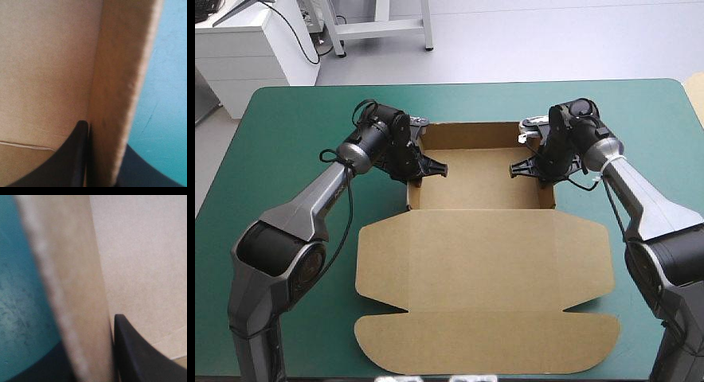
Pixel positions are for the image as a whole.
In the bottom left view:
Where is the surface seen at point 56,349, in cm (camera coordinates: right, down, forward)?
(-1.5, 2.5, 8.2)

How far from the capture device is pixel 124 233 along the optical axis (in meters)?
0.162

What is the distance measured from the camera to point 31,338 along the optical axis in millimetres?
180

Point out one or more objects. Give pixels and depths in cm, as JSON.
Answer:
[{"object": "box", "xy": [159, 253], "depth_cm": 16.7}]

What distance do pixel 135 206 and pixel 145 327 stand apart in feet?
0.357

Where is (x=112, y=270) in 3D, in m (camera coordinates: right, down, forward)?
(0.017, -0.016, 0.169)

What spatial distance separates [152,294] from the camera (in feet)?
0.577

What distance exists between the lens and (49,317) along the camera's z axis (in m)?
0.175

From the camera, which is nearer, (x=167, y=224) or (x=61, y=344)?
(x=61, y=344)

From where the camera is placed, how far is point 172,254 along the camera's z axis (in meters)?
0.167

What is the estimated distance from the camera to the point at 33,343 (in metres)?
0.182

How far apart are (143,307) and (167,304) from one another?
0.075 ft

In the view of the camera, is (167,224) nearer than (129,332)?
No

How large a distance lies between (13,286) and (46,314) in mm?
37

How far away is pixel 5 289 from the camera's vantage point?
0.168 m

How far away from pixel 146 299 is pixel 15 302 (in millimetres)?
117

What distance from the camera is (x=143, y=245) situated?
0.165 metres
